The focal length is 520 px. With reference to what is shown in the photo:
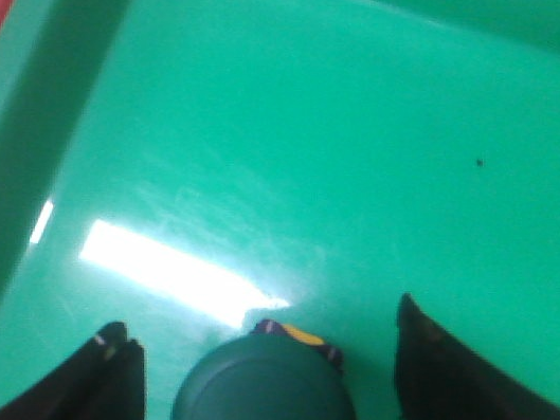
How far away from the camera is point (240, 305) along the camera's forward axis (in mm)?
184

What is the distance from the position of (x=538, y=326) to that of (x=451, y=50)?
104 millimetres

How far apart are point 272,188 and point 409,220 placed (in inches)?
1.99

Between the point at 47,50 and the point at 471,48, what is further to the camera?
the point at 471,48

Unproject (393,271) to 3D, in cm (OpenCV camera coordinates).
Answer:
(4.0, 2.2, 18.6)

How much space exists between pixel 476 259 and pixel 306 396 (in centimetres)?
10.4

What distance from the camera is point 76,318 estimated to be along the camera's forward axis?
0.183m

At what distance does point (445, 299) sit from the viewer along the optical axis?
18.4 centimetres

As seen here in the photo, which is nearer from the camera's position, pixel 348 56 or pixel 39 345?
pixel 39 345

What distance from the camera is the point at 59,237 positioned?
18.9 cm

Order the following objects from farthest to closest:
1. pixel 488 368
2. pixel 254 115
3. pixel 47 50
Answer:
pixel 254 115 > pixel 47 50 > pixel 488 368

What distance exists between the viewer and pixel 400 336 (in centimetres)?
12.2

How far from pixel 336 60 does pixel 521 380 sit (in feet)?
0.430

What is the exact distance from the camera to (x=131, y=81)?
0.670ft

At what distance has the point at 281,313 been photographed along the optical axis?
0.602ft

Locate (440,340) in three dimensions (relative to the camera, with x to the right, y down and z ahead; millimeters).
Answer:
(30, 24, 100)

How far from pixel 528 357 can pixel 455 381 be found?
0.348ft

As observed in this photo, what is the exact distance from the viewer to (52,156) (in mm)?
189

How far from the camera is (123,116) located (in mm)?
201

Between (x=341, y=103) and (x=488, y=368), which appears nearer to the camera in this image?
(x=488, y=368)

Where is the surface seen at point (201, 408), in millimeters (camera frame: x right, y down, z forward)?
(-16, 41, 106)

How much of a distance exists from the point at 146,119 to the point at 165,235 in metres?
0.047

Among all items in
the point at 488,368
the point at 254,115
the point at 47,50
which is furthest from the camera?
the point at 254,115
